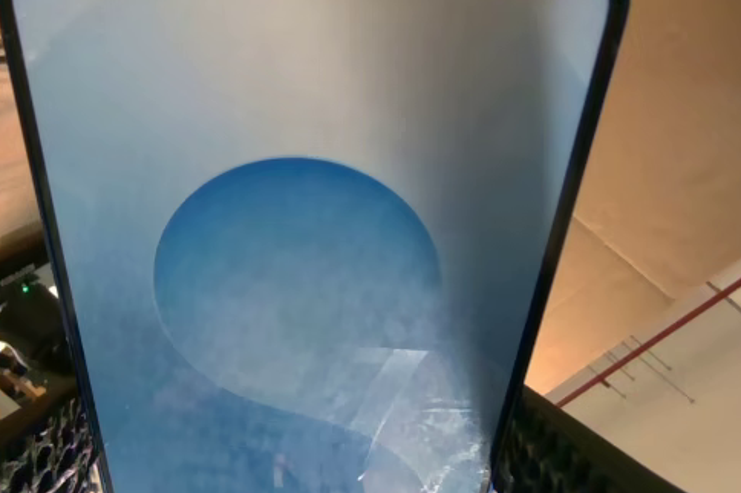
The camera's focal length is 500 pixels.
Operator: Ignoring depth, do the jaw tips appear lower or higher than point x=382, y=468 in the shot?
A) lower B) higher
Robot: B
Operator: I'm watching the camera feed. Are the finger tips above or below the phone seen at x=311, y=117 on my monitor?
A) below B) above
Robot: A
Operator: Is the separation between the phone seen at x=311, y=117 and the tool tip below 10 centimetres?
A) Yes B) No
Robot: A
